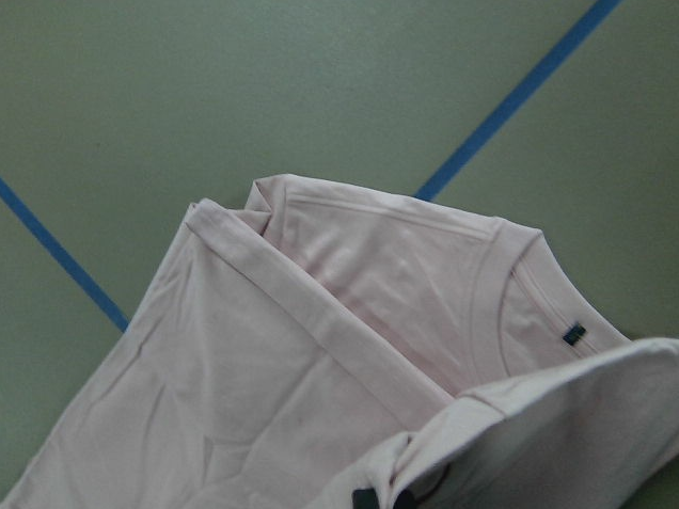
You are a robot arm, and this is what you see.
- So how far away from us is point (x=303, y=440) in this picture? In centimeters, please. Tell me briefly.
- Point (x=303, y=440) sits 30.1 centimeters from the camera.
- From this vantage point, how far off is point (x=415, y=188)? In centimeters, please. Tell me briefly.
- The distance from the camera to point (x=415, y=188) is 29.2 centimeters.
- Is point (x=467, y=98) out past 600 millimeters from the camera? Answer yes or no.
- No
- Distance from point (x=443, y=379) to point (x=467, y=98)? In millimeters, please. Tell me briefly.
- The distance separating point (x=467, y=98) and point (x=443, y=379) is roughly 166 millimeters.
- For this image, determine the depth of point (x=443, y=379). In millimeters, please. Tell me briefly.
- From where the picture was taken, point (x=443, y=379) is about 287 millimeters away.
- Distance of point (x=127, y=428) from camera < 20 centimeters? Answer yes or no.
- No
